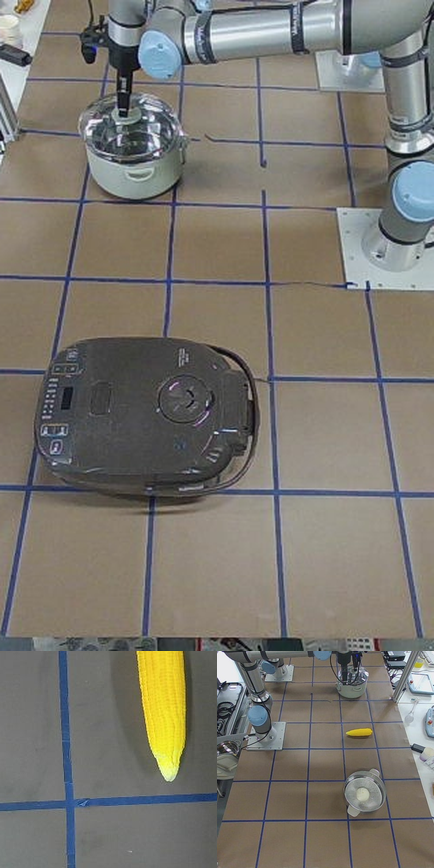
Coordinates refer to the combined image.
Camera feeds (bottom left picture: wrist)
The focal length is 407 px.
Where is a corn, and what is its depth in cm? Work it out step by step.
Position in the image: (163, 700)
Edge pixels: (141, 699), (186, 695)
Size in the image = √((186 - 141)² + (699 - 695)²) = 45 px
True size ≈ 4.8 cm
Distance = focal length · true size / size in the image = 407 · 4.8 / 45 = 43.4 cm
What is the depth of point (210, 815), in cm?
49.7
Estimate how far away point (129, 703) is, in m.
0.490
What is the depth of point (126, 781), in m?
0.494
